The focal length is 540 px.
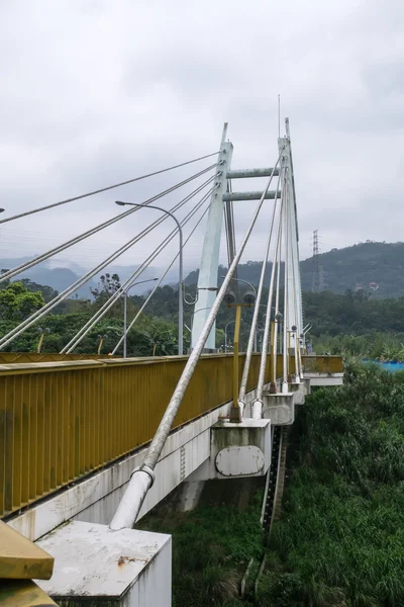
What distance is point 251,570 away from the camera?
46.0 ft

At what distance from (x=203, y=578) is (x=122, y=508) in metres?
11.2

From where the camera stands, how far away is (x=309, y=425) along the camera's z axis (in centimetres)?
2511

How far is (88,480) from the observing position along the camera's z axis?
4.30 metres

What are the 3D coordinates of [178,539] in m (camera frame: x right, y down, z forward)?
(-0.66, 6.55, 14.94)

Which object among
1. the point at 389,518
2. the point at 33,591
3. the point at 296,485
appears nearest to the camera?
the point at 33,591

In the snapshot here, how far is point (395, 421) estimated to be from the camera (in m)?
26.0

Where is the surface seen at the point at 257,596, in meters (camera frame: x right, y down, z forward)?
(1.32, 7.01, 12.89)

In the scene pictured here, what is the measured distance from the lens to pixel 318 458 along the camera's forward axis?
72.5 ft

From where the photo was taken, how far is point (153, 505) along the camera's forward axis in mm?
5391

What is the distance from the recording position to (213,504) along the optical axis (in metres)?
17.6

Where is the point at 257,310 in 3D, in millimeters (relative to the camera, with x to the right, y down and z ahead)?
(962, 115, 9391)

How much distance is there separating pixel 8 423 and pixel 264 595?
11736mm

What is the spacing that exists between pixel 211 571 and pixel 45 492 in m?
11.1

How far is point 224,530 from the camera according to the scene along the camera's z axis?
15.9 meters

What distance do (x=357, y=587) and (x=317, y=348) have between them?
4495 centimetres

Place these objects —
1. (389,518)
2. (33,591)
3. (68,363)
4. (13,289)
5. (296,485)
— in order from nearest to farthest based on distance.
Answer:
(33,591), (68,363), (389,518), (296,485), (13,289)

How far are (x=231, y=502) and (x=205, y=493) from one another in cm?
106

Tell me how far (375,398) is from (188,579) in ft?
60.0

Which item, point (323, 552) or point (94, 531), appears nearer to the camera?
point (94, 531)

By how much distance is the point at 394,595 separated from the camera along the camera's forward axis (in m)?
12.5

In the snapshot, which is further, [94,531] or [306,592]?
[306,592]

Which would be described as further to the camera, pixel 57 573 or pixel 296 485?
pixel 296 485
